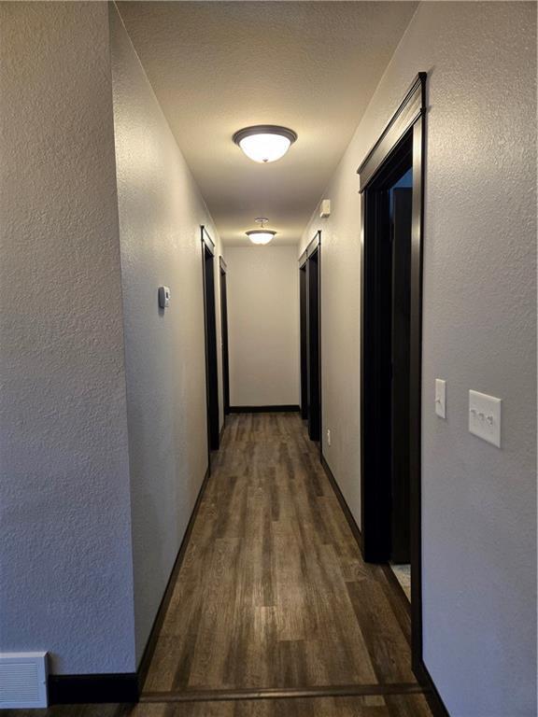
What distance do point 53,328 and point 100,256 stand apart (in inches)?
11.2

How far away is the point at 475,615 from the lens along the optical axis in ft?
3.81

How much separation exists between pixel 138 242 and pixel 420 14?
1.25 m

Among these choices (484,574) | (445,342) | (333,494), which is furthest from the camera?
(333,494)

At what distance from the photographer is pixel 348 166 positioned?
264 cm

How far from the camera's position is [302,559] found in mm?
2426

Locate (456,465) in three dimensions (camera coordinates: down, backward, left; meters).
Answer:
(0.31, -1.26, -0.55)

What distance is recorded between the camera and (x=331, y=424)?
3.53 m

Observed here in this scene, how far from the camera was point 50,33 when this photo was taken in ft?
4.47

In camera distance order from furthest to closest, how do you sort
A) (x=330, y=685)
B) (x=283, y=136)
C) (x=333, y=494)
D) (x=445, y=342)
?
(x=333, y=494) → (x=283, y=136) → (x=330, y=685) → (x=445, y=342)

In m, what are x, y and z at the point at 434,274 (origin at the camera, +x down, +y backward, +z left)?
(-0.27, -1.38, -0.53)

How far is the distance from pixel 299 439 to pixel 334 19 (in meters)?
4.01

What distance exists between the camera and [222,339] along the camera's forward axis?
575cm

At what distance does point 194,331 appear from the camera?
309cm

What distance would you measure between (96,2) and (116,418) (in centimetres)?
133

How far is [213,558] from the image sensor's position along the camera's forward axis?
2.46m

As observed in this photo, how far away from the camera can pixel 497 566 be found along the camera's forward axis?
3.43 feet

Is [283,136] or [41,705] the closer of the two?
[41,705]

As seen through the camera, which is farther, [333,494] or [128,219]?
[333,494]

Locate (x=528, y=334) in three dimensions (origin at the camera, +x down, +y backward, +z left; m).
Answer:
(-0.05, -0.91, -0.54)

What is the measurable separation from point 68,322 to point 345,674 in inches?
63.9

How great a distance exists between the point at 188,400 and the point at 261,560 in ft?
3.41

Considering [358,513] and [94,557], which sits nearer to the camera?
[94,557]
